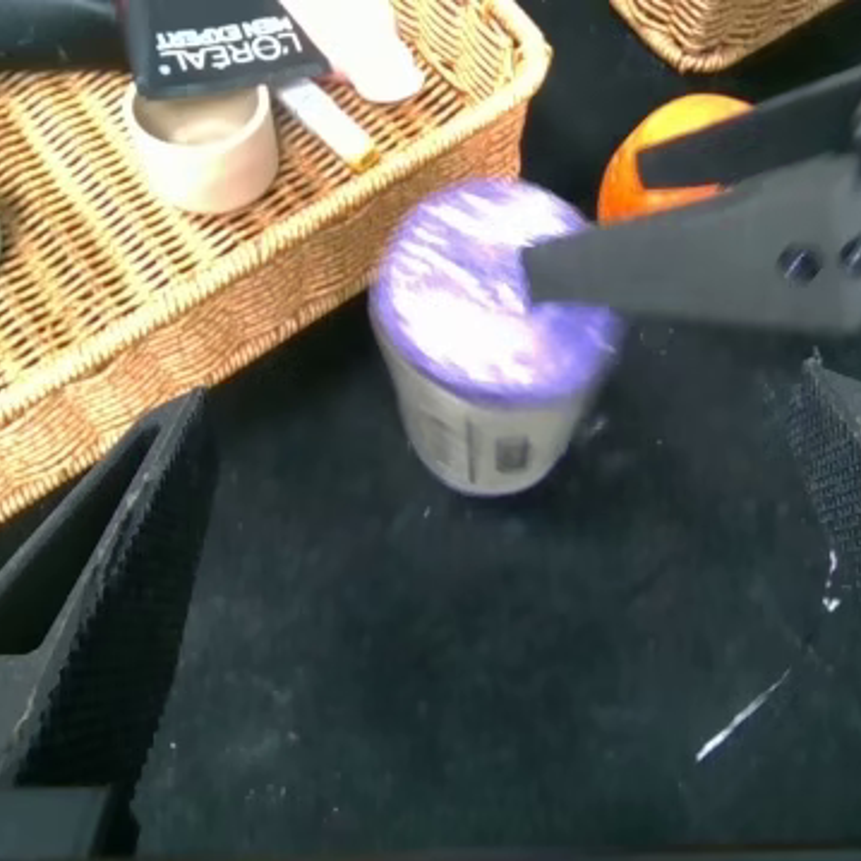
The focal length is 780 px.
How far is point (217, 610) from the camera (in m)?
0.281
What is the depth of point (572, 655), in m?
0.282
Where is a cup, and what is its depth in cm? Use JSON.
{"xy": [176, 135], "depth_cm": 31.3}
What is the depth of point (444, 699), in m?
0.274
